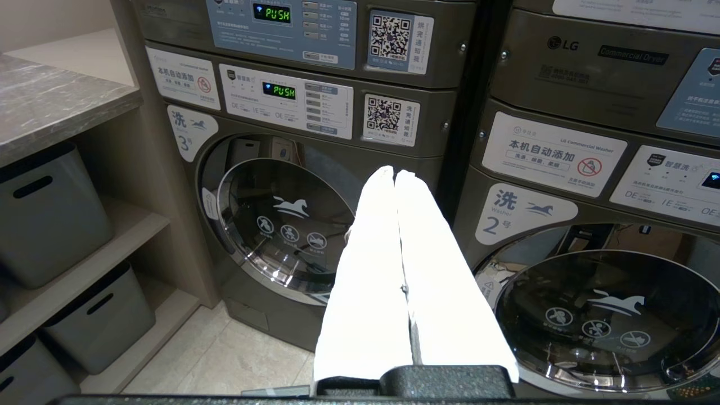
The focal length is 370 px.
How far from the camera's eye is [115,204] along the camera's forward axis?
118.6 cm

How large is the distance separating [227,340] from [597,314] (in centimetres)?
113.9

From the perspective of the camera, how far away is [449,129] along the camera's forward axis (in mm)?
676

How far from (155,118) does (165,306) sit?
2.595 feet

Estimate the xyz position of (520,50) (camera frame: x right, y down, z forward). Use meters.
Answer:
(0.234, -0.223, 0.527)

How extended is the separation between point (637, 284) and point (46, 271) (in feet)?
4.465

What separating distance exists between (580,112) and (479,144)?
16.3cm

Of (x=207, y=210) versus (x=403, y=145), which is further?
(x=207, y=210)

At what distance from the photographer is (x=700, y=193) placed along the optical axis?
0.534m

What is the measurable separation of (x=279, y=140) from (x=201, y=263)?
2.271 ft

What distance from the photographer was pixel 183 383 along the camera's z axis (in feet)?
3.909

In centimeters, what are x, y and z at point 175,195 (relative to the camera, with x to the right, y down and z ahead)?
(-52.4, -2.8, 105.4)

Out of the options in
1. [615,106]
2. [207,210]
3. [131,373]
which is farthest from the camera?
[131,373]

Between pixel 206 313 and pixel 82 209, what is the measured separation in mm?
594

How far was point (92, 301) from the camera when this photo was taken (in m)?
1.068

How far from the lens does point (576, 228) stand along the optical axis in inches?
25.40

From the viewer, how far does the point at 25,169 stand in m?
0.821

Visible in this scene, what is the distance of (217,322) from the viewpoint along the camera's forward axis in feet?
4.435

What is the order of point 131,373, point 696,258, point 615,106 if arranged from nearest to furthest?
1. point 615,106
2. point 696,258
3. point 131,373

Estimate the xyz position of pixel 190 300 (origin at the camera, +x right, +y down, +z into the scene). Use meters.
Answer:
(-0.639, 0.362, 1.398)

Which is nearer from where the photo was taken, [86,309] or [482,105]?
[482,105]

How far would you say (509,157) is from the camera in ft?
2.031

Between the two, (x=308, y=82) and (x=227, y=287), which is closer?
(x=308, y=82)
